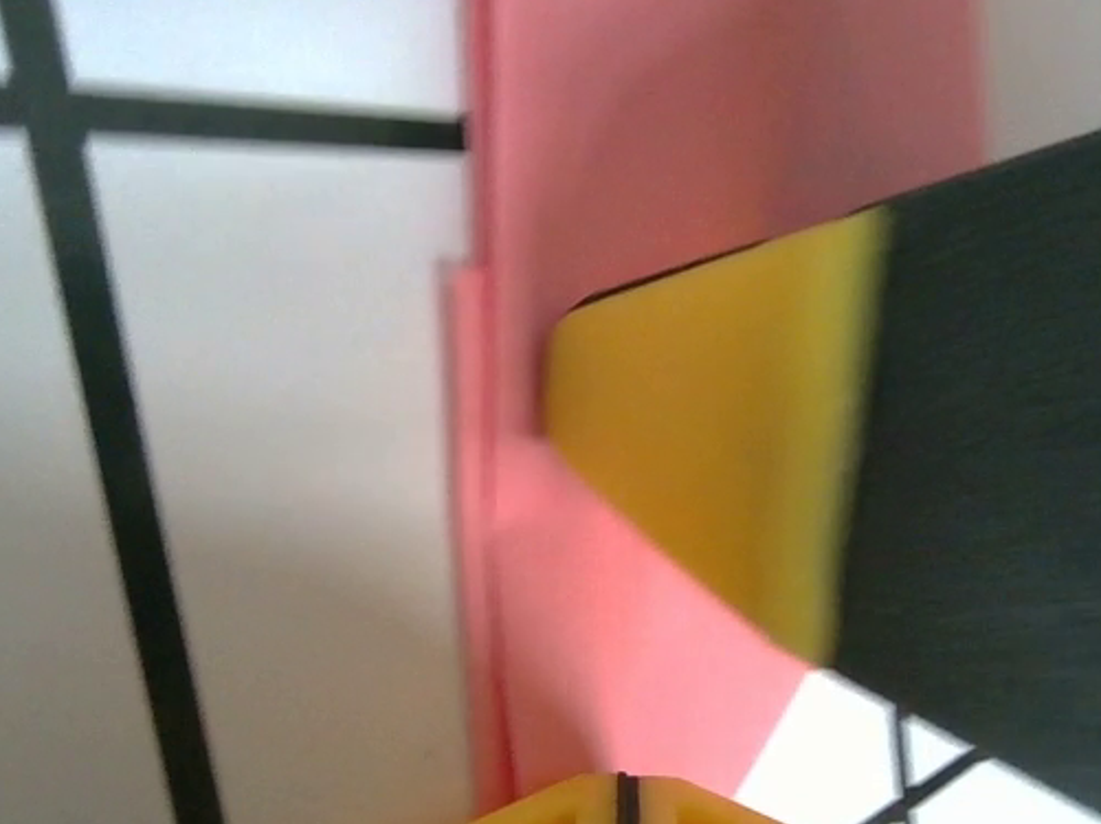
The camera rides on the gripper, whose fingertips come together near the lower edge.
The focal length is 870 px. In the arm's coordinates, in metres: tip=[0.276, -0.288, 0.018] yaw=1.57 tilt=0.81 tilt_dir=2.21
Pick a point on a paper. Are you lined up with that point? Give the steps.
Paper: pixel (686, 124)
Spot straight below the gripper: (581, 799)
Gap right in the picture ~ 0.015 m
Gap up in the picture ~ 0.081 m
Picture right, in the arm's axes = (cos(yaw), sin(yaw)) = (cos(1.57), sin(1.57)) = (0.001, 1.000)
Picture up, in the arm's axes = (-sin(yaw), cos(yaw)) = (-1.000, 0.001)
Move = gap right * picture right + gap up * picture up = 0.015 * (0.001, 1.000) + 0.081 * (-1.000, 0.001) = (-0.081, 0.015) m
New position = tip + move = (0.276, -0.288) + (-0.081, 0.015) = (0.195, -0.273) m
Distance to move = sqrt((-0.081)**2 + 0.015**2) = 0.082 m
Lined up (within 0.02 m)? 0.082 >= 0.02, so no
